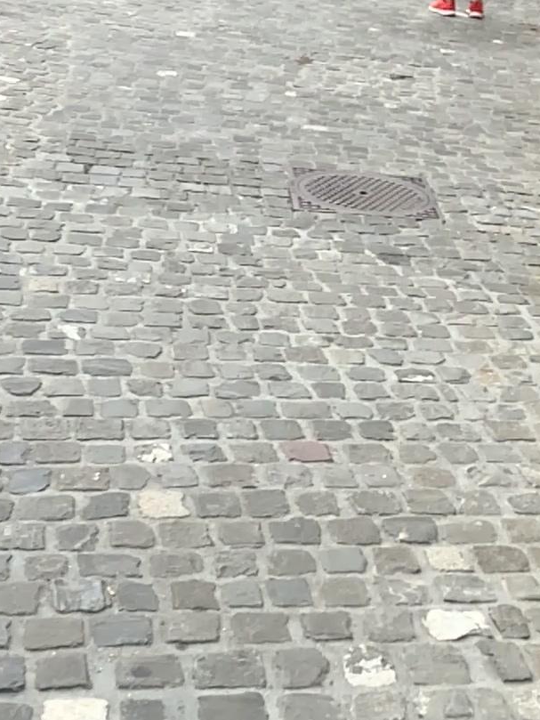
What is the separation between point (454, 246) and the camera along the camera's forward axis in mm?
4478

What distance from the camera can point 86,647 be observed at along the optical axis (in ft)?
7.57

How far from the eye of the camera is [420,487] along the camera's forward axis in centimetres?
291

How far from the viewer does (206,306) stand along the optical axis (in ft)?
12.3

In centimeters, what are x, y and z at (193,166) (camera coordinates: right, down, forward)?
(-27, -67, 495)

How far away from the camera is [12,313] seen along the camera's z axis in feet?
11.8

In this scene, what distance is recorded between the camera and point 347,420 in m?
3.17

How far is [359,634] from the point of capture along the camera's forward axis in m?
2.40

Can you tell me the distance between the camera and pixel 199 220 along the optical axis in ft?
14.6

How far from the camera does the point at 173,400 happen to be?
3.21m
